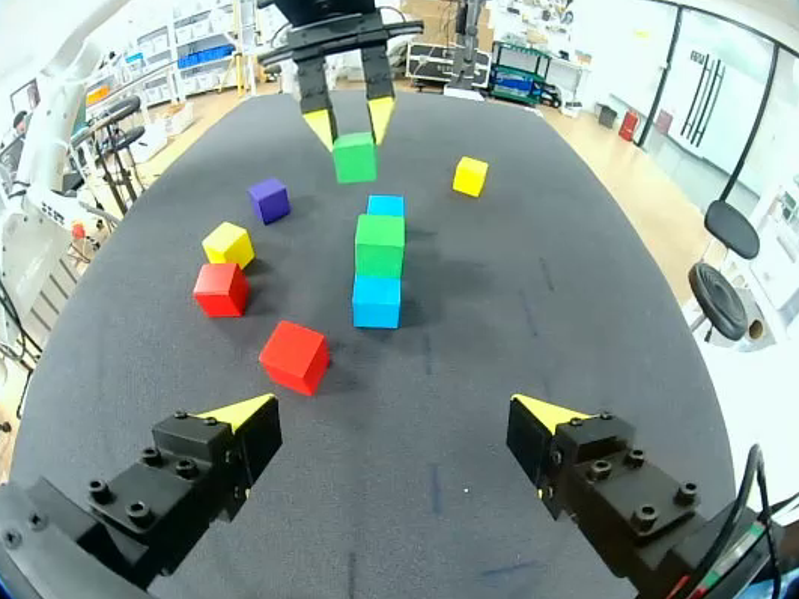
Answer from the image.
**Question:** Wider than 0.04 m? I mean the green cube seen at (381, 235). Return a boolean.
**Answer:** false

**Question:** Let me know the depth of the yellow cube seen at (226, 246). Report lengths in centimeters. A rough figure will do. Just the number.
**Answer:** 22

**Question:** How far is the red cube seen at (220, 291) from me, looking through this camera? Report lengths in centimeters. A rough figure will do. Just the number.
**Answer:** 19

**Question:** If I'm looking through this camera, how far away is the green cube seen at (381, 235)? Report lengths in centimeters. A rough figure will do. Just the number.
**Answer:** 19

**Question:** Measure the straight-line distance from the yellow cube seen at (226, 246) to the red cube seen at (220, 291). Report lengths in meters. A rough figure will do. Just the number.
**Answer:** 0.05

